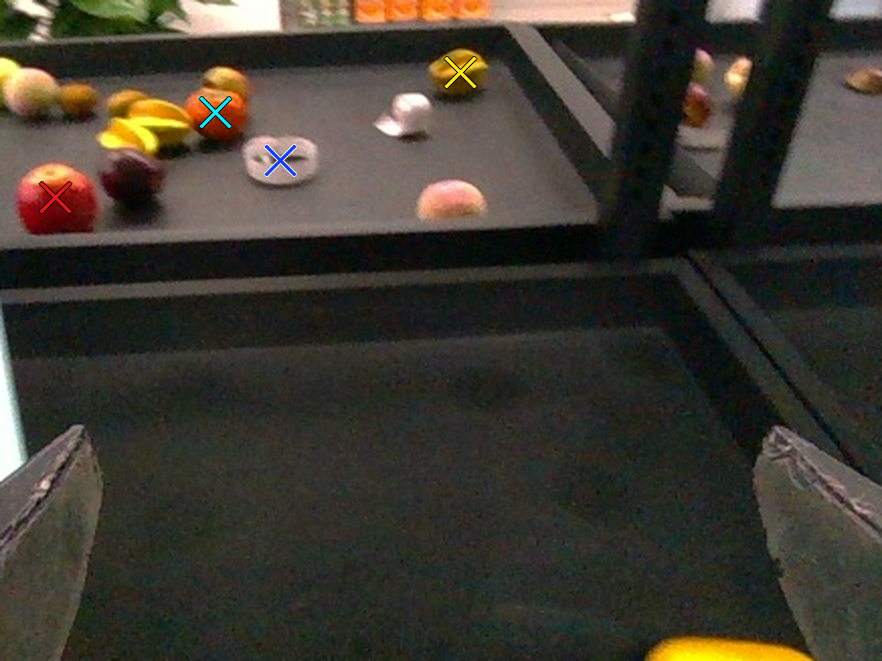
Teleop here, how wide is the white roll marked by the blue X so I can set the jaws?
10.5 cm
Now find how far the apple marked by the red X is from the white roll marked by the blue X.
31.6 cm
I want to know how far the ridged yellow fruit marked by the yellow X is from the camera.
133.5 cm
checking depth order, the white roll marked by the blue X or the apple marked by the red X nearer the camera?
the apple
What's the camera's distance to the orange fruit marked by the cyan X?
121.3 cm
